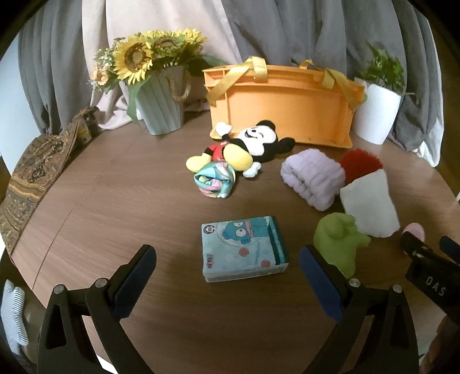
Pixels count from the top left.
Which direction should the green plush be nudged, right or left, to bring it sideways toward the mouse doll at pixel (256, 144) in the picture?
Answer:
left
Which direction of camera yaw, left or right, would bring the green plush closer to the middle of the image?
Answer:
right
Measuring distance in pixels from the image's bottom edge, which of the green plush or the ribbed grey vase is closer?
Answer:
the green plush
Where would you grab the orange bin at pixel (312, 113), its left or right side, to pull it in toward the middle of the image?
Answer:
left
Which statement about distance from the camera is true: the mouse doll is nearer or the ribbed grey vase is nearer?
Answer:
the mouse doll is nearer
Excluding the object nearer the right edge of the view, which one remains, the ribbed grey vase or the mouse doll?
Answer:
the ribbed grey vase
